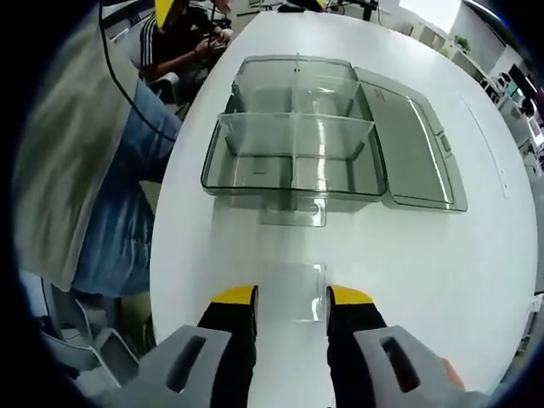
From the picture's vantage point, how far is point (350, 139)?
0.420 ft

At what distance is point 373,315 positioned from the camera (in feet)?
0.215

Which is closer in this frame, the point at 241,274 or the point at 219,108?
the point at 241,274

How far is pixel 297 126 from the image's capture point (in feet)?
0.391

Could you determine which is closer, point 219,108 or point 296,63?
point 296,63

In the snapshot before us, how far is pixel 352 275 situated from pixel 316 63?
21.5cm

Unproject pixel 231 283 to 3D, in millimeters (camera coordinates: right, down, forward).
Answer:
(-43, 60, 128)

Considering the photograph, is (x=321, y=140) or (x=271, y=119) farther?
(x=321, y=140)

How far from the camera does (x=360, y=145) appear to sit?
0.133m

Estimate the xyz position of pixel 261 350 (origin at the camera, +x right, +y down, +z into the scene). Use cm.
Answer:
(-2.0, 11.7, 11.1)

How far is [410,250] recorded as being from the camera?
13.3cm

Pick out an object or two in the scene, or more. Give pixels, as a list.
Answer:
- seated person (183, 37)
- transparent compartmented plastic box (293, 136)
- white desk (476, 255)

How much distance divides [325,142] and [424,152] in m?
0.123

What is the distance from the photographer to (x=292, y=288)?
12.7 cm

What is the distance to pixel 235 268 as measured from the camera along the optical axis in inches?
5.18

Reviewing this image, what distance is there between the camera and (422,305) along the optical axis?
0.115 m

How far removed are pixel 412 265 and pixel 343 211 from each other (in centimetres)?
8.7

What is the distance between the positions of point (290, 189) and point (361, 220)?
7.8 centimetres
